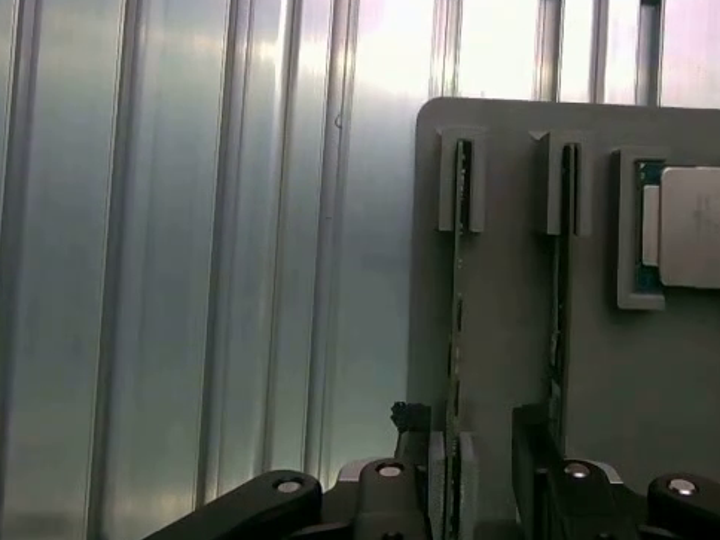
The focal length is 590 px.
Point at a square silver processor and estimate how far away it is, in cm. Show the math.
Position in the image: (710, 206)
Endpoints: (711, 167), (711, 287)
Size in pixels = 287 - 167 = 120 px
True size ≈ 4.3 cm
Depth = focal length · true size / size in pixels = 590 · 4.3 / 120 = 21.1 cm
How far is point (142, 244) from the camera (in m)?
0.22
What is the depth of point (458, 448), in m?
0.20
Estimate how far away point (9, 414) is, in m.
0.21
